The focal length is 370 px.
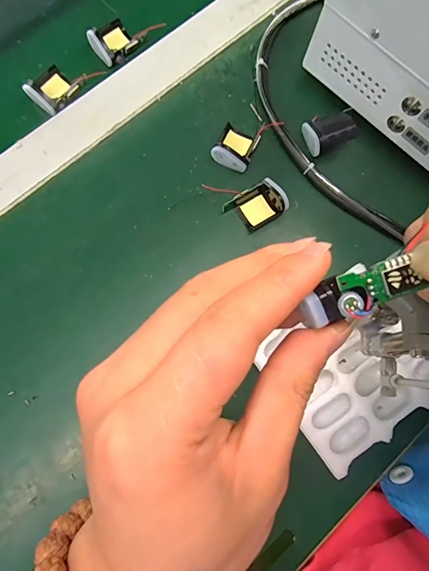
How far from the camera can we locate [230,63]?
0.383 meters

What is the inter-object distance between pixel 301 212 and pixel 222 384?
0.931ft

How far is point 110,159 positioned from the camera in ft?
1.155

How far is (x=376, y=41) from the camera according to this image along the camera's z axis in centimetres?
29.6

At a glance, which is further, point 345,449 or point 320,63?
point 320,63

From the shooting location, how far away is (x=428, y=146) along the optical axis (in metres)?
0.332

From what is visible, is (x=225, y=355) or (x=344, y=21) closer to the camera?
(x=225, y=355)

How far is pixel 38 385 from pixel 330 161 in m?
0.342

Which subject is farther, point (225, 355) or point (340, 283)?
point (340, 283)

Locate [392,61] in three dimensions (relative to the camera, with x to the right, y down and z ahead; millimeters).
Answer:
(145, -183, 300)

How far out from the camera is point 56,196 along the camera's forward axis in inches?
13.46

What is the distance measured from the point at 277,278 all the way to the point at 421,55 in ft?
0.914

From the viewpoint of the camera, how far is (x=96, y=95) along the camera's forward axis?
36.3cm

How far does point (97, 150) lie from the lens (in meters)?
0.354

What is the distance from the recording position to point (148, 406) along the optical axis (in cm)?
9.3

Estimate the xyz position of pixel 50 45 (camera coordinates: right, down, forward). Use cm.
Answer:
(-17.2, -25.3, 38.5)

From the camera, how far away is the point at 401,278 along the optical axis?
11.6 centimetres

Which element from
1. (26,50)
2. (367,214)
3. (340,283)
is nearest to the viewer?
(340,283)

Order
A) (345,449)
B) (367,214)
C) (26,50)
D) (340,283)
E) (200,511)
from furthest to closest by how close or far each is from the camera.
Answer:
(26,50) > (367,214) > (345,449) > (340,283) > (200,511)

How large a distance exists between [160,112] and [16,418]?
0.312 m

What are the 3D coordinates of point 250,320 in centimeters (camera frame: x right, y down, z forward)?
(1.0, 1.0, 10.6)

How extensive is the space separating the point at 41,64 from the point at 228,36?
197 millimetres

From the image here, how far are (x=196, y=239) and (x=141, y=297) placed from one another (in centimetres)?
7.5
